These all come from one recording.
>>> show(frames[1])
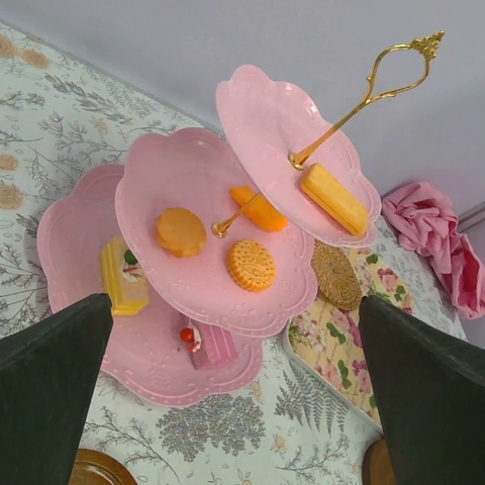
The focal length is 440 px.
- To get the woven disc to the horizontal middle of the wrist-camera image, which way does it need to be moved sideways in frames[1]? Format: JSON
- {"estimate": "left"}
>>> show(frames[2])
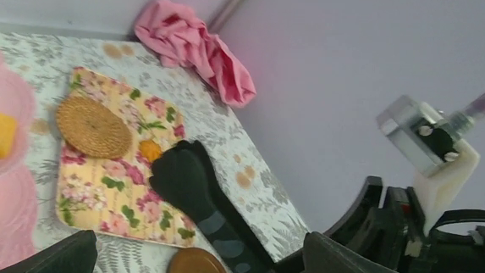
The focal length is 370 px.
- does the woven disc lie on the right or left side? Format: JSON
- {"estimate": "left"}
